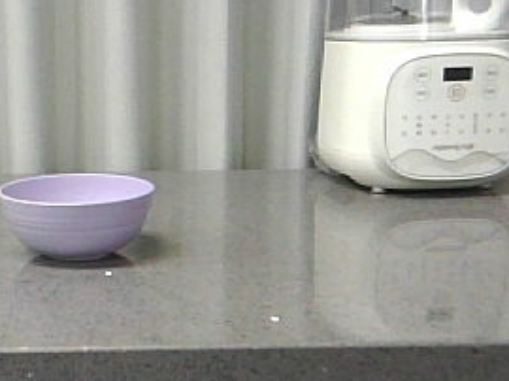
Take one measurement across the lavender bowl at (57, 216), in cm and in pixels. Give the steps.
Actual size ≈ 11.5 cm
Endpoints: (4, 216), (144, 216)
Size in the image = 144 − 4 = 140 px
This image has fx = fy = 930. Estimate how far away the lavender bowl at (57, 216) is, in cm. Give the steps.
Distance = focal length × actual size ÷ size in the image = 930 × 11.5 ÷ 140 = 76.4 cm
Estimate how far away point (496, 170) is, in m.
0.99
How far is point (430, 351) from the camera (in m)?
0.59
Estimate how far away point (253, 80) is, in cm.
121.0
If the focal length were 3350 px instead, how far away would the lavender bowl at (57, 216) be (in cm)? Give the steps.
Distance = focal length × actual size ÷ size in the image = 3350 × 11.5 ÷ 140 = 275.2 cm
